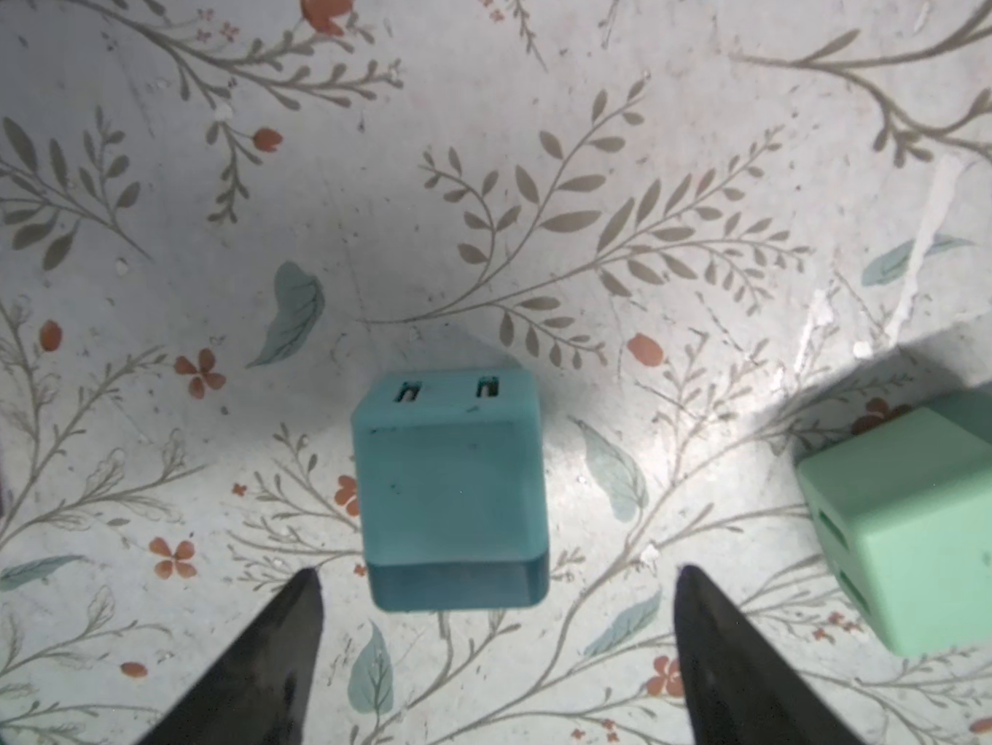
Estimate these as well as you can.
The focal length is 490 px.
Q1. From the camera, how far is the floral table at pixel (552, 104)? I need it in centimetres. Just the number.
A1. 10.8

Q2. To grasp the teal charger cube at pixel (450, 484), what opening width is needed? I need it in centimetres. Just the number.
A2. 3.9

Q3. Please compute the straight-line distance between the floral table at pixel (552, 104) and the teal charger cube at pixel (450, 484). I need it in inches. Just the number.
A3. 3.1

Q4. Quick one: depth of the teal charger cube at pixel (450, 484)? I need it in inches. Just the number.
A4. 4.1

